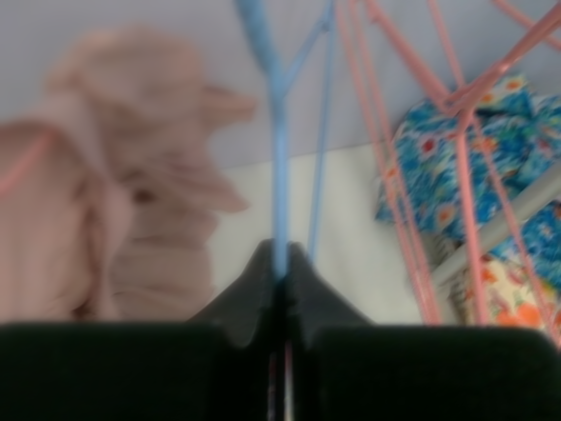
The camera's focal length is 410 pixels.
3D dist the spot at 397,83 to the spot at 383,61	2.4 in.
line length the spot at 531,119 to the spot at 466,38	6.2 in.
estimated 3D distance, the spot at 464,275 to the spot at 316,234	8.6 in.
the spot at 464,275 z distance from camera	20.5 in.
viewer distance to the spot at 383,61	21.5 in.
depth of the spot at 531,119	23.0 in.
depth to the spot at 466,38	21.5 in.
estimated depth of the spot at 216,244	24.5 in.
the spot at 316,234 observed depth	25.1 in.
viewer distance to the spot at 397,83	23.5 in.
